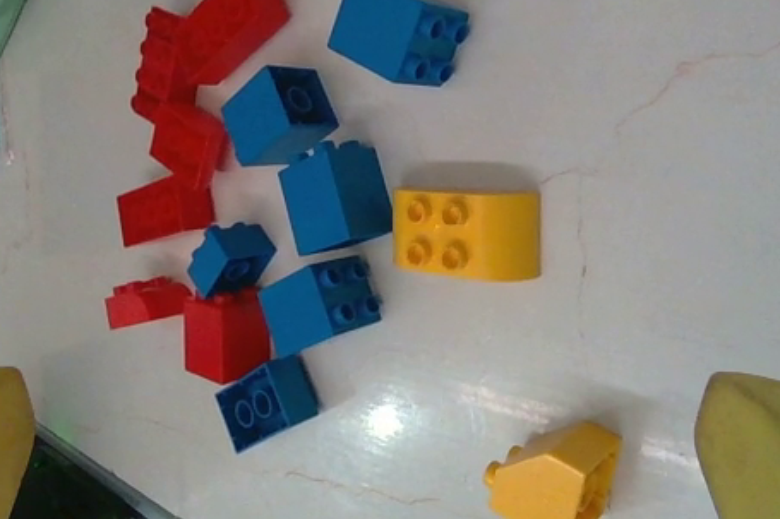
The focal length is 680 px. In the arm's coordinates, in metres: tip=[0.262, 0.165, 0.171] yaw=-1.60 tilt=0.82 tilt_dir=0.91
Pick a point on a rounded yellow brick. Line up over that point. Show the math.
Rounded yellow brick: pixel (465, 233)
Going straight down, the gripper lands at: (688, 262)
Gap right in the image ≈ -0.071 m
Gap up in the image ≈ 0.004 m
Image right, in the arm's axes = (cos(yaw), sin(yaw)) = (cos(-1.60), sin(-1.60)) = (-0.029, -1.000)
Image up, in the arm's axes = (-sin(yaw), cos(yaw)) = (1.000, -0.029)
Move = gap right * image right + gap up * image up = -0.071 * (-0.029, -1.000) + 0.004 * (1.000, -0.029) = (0.006, 0.071) m
Target = tip + move = (0.262, 0.165) + (0.006, 0.071) = (0.268, 0.236) m
Length of the move = sqrt(0.006^2 + 0.071^2) = 0.071 m
Lined up to begin with (within 0.02 m)? 0.071 >= 0.02, so no
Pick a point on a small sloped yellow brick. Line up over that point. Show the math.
Small sloped yellow brick: pixel (556, 483)
Going straight down, the gripper lands at: (688, 262)
Gap right in the image ≈ -0.030 m
Gap up in the image ≈ -0.071 m
Image right, in the arm's axes = (cos(yaw), sin(yaw)) = (cos(-1.60), sin(-1.60)) = (-0.029, -1.000)
Image up, in the arm's axes = (-sin(yaw), cos(yaw)) = (1.000, -0.029)
Move = gap right * image right + gap up * image up = -0.030 * (-0.029, -1.000) + (-0.071) * (1.000, -0.029) = (-0.070, 0.032) m
Target = tip + move = (0.262, 0.165) + (-0.070, 0.032) = (0.192, 0.197) m
Length of the move = sqrt((-0.070)^2 + 0.032^2) = 0.077 m
Lined up to begin with (within 0.02 m)? 0.077 >= 0.02, so no
